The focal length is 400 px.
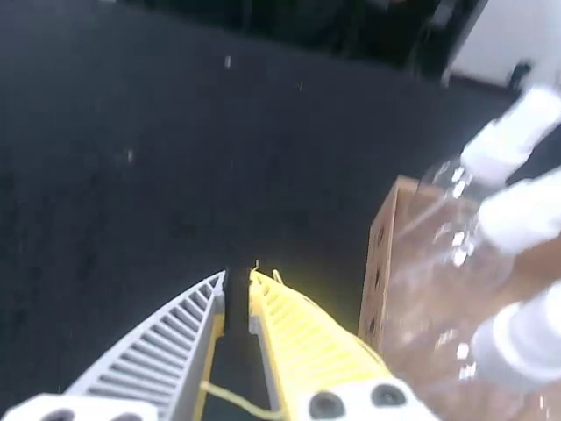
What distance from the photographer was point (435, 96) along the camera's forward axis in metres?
0.376

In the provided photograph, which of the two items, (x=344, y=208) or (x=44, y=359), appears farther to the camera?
(x=344, y=208)

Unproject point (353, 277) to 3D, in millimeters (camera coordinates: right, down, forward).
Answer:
(54, 46, 258)

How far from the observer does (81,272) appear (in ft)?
0.780

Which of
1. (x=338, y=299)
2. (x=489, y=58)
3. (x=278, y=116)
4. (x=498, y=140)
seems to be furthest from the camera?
(x=489, y=58)

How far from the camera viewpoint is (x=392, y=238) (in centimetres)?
22.7

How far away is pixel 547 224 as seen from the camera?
0.143 meters

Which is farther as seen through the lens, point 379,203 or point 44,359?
point 379,203

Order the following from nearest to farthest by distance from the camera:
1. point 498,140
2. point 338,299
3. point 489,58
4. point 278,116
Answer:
point 498,140 < point 338,299 < point 278,116 < point 489,58

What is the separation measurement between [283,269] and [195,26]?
0.270 m

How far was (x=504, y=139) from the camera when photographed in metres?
0.174

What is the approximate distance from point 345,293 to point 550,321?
147 mm

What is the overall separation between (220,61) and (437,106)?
20.4cm

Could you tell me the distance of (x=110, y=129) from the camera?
0.304 meters

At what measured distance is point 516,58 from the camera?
1375 mm

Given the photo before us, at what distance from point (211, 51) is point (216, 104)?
73 millimetres

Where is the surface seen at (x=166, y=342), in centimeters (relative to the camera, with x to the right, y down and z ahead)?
(-2.4, 3.1, 9.1)

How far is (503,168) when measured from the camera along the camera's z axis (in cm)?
17.8

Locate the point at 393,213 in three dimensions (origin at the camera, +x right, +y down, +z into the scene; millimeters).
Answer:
(71, 4, 232)

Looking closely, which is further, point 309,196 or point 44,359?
point 309,196

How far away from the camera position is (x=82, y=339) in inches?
8.51

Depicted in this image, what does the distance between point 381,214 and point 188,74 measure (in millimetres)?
211

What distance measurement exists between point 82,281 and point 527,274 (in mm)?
289
